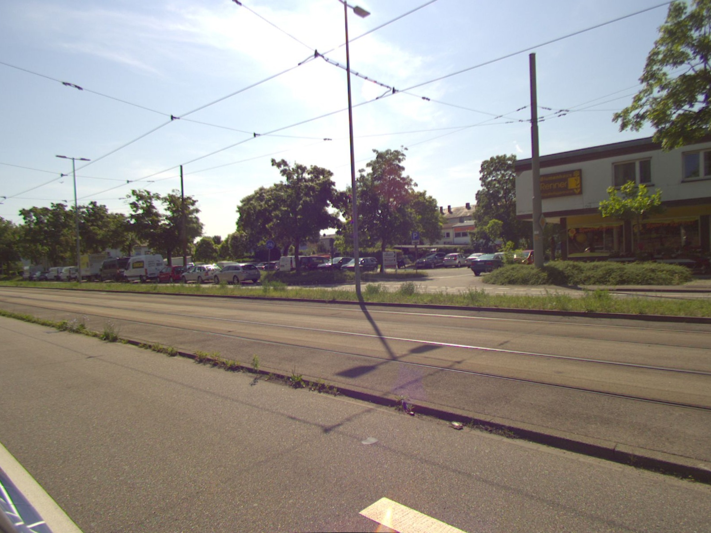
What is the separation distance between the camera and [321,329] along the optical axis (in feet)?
31.8

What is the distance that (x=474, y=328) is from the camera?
8975mm

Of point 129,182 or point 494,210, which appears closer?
point 129,182

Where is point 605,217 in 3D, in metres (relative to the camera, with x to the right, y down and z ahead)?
(14.94, -2.86, 26.69)

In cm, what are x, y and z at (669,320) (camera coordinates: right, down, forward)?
(613, 102, 871)

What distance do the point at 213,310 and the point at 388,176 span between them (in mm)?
22326

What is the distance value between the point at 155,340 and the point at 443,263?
1584 inches

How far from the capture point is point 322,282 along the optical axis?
2833 cm

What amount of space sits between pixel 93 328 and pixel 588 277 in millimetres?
18089

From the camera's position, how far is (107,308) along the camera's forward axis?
58.1ft

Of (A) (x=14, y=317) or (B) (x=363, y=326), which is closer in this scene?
(B) (x=363, y=326)

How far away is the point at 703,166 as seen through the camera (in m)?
22.1

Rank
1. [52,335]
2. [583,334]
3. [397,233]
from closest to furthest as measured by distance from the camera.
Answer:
[583,334]
[52,335]
[397,233]

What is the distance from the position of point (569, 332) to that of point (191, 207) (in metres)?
47.1

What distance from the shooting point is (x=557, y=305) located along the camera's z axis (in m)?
10.4

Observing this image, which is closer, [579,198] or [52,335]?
[52,335]

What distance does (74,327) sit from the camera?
37.2ft

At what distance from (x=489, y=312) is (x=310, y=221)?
2264 centimetres

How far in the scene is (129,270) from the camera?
43.7m

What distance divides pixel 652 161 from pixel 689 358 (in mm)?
21713

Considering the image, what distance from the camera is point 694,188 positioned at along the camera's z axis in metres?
22.3

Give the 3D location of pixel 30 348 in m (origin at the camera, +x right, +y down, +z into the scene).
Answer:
(-6.59, 1.62, 8.92)

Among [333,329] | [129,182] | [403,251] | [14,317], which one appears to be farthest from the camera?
[403,251]
